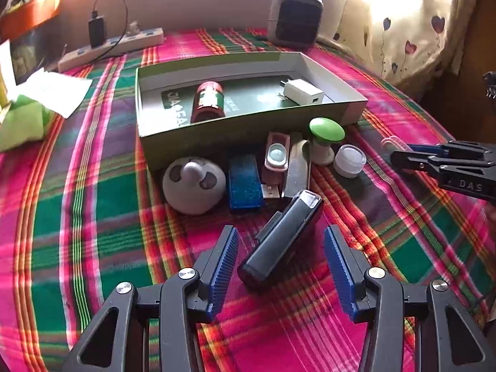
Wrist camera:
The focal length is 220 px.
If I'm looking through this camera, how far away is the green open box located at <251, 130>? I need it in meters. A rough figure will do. 0.18 meters
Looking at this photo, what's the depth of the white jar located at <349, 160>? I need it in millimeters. 187 millimeters
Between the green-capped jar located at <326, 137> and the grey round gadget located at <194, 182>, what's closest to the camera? the grey round gadget
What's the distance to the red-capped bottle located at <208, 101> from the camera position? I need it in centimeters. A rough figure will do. 18 centimeters
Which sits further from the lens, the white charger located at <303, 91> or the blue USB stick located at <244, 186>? the white charger
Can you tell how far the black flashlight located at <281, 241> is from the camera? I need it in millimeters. 115 millimeters
